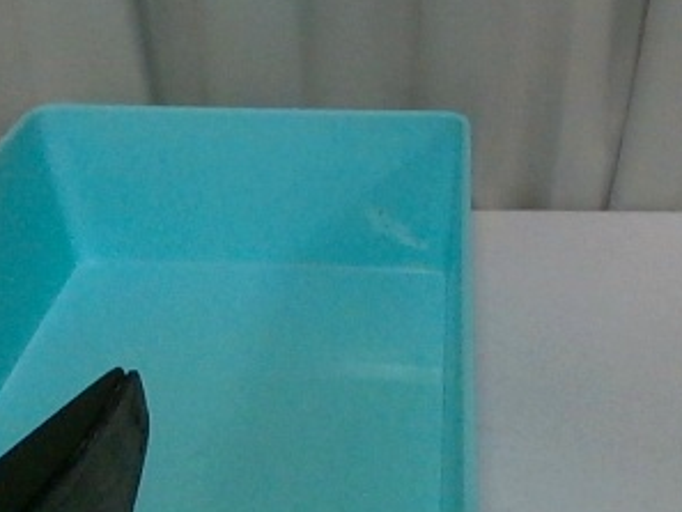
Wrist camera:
Estimate the camera's range to point (102, 483). [mm] No need to be exact.
92 millimetres

How much is the distance from point (428, 164) to point (274, 304), in mm? No need to be exact.
117 millimetres

From this vantage point, how far off is point (83, 30), in mm? No need to be exact.
517 millimetres

which one closer to camera, point (632, 446) or point (586, 152)?
Point (632, 446)

Distance of point (632, 446) relative to point (586, 152), in mm? No need to be exact.
207 millimetres

So how far away from us is point (428, 164) in this picture, in mm? No need to be exact.
502 millimetres

Please estimate how far point (83, 30) lies from point (102, 483). [mm] No need to be exact.
466 millimetres

Find the distance between point (72, 207) and the camera. [mm] No need to be exact.
544 millimetres

